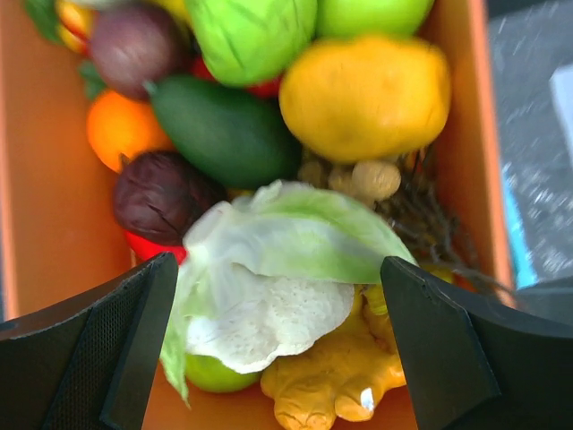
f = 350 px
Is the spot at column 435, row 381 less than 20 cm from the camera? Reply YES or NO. YES.
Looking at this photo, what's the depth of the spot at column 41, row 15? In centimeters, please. ~23.8 cm.
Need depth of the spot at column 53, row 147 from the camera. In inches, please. ~9.5 in.
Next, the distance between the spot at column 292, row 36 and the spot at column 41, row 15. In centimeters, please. ~18.9 cm.
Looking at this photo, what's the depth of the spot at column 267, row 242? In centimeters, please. ~14.8 cm.
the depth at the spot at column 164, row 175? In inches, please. ~7.9 in.
